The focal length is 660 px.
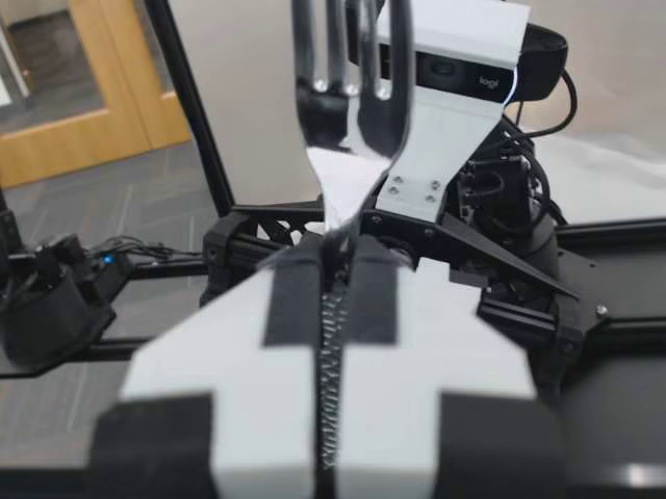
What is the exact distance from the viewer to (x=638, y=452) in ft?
1.588

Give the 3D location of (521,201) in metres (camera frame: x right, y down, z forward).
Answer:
(0.160, -0.048, 0.553)

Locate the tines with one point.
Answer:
[393,78]

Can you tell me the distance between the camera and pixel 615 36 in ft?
2.715

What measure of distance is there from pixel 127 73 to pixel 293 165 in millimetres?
3283

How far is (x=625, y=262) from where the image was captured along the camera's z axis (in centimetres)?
69.0

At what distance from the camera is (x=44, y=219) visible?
335.9 cm

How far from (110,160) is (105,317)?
134.78 inches

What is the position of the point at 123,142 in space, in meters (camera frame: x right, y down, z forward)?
(-1.235, -0.696, 3.970)

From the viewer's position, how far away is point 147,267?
0.900 meters

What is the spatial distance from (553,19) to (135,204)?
2.709 metres

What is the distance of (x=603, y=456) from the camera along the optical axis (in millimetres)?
488

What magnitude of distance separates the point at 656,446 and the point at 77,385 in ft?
6.311

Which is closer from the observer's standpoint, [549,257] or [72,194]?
[549,257]

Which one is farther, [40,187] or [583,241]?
[40,187]

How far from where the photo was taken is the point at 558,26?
2.824ft

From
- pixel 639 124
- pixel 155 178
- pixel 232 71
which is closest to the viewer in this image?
pixel 232 71

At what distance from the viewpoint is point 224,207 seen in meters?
0.822
